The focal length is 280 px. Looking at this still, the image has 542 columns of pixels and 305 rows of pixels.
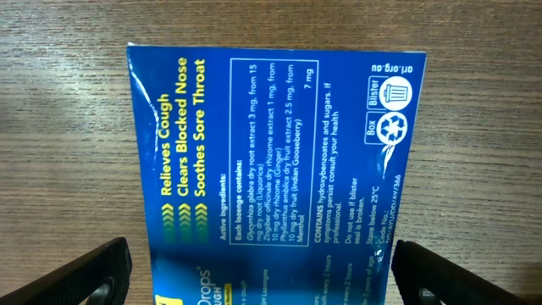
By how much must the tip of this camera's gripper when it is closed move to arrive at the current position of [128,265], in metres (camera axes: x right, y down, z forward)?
(-0.048, 0.004, -0.001)

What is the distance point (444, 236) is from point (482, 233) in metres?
0.017

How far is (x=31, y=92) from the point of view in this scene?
4.35 inches

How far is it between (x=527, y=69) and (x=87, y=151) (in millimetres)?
183

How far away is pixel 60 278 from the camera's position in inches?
2.50

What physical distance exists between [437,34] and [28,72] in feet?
0.533

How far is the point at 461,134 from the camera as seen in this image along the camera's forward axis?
0.374ft

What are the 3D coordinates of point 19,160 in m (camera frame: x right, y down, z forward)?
(-0.106, 0.004, 0.116)

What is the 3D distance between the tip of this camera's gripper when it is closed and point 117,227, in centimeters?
7.3

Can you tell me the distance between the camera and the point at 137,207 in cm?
12.1

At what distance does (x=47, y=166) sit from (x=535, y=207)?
0.214m

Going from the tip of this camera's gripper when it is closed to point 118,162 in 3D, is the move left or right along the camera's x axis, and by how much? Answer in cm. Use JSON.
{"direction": "left", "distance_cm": 6.4}

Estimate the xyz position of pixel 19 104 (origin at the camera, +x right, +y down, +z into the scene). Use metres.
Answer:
(-0.102, -0.019, 0.111)

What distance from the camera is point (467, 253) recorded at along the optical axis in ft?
0.411

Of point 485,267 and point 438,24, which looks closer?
point 438,24

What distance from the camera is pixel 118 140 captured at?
0.375 feet

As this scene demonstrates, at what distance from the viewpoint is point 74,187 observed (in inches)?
4.69

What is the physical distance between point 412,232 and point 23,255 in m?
0.178

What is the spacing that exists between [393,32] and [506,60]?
4.7 cm

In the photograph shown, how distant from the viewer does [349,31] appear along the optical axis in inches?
4.18

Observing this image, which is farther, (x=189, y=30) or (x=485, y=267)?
(x=485, y=267)

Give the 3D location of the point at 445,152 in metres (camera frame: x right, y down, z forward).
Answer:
(0.075, 0.001, 0.116)

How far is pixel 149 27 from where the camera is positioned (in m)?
0.106

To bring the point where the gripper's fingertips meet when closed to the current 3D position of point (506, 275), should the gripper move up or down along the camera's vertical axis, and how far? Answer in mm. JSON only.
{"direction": "down", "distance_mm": 23}
